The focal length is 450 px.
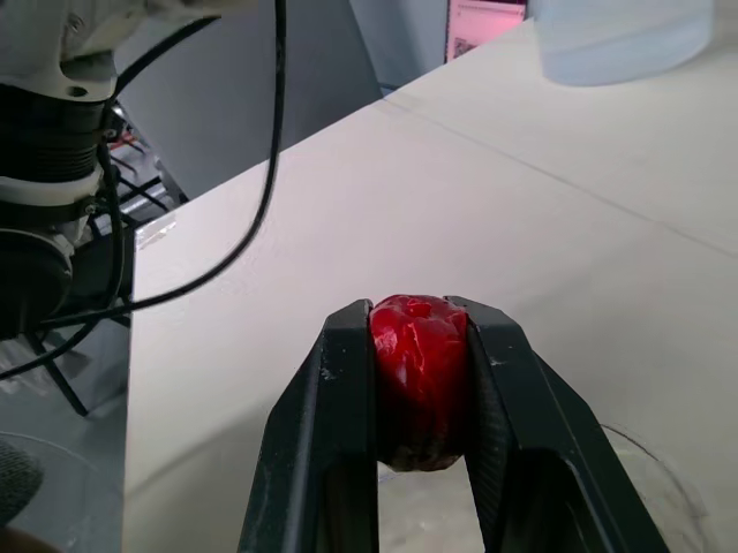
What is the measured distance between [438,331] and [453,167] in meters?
0.377

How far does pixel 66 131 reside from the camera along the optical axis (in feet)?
0.579

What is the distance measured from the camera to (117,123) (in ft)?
0.680

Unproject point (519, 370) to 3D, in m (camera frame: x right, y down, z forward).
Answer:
(0.022, 0.014, 0.065)

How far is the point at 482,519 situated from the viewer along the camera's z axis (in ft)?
0.220

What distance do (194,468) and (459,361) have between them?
266 millimetres

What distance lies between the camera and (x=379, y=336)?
75mm

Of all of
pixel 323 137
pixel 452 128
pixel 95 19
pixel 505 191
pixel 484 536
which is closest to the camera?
pixel 484 536

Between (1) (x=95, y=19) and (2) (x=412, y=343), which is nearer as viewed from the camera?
(2) (x=412, y=343)

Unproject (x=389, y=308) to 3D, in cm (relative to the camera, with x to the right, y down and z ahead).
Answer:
(0.3, 0.5, 8.0)

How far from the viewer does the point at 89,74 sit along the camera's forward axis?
16.8 centimetres

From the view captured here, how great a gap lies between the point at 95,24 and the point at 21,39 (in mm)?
23

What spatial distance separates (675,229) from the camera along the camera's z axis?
276 millimetres

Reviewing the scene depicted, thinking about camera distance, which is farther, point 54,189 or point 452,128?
point 452,128

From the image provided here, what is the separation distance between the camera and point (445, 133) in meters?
0.485

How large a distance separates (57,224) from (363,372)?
20.0 centimetres

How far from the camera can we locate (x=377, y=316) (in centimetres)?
7.9

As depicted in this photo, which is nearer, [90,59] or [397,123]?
[90,59]

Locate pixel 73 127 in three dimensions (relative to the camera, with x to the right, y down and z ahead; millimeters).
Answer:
(-118, -60, 177)

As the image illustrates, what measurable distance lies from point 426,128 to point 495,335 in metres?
0.474

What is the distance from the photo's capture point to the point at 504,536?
0.209 ft

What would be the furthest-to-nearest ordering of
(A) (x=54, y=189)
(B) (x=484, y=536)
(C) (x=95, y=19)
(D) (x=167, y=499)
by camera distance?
(D) (x=167, y=499)
(A) (x=54, y=189)
(C) (x=95, y=19)
(B) (x=484, y=536)

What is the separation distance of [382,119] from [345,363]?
557mm
